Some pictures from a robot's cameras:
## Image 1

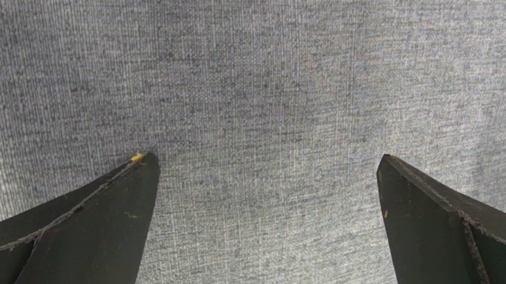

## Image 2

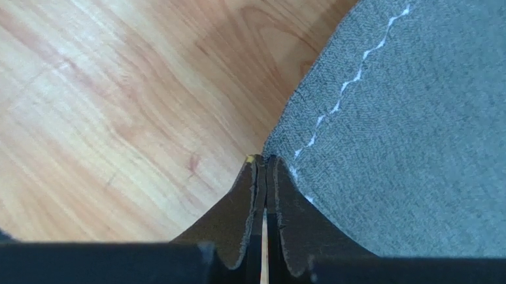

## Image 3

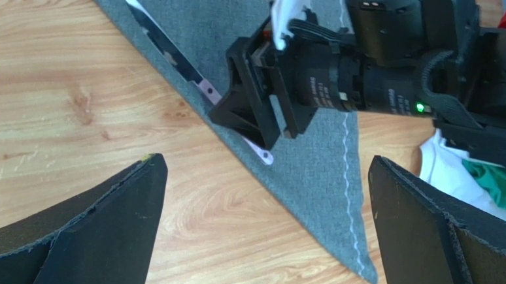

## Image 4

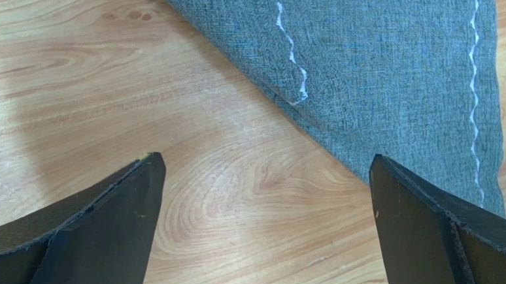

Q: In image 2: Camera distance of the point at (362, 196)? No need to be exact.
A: 24 cm
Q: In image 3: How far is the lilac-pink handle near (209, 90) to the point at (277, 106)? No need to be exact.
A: 8 cm
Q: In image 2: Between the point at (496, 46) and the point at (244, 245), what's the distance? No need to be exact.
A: 23 cm
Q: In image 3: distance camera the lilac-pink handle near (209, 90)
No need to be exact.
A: 43 cm
